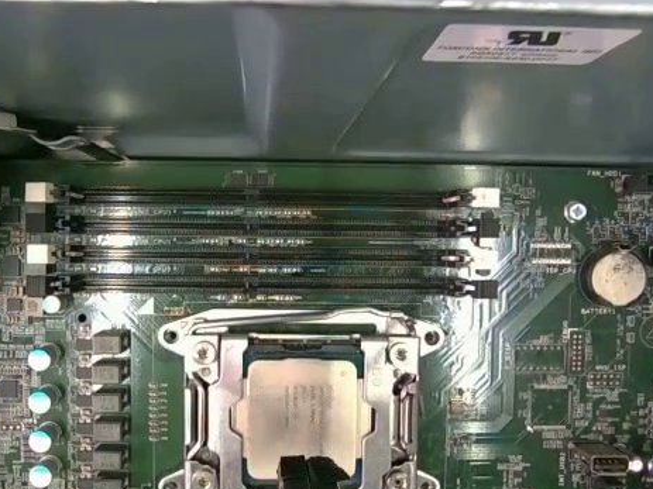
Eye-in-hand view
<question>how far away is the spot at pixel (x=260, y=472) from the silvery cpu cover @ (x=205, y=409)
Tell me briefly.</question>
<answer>That's roughly 1.2 inches.</answer>
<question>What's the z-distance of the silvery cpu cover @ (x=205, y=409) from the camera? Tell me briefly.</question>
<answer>Maybe 7.6 inches.</answer>
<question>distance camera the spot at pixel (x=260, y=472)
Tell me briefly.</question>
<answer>Maybe 7.5 inches.</answer>
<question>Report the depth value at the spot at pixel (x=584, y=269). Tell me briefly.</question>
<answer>I'd estimate 8.3 inches.</answer>
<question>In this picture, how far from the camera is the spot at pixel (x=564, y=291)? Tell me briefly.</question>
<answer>8.4 inches, roughly.</answer>
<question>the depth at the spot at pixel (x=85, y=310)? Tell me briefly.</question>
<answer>7.6 inches.</answer>
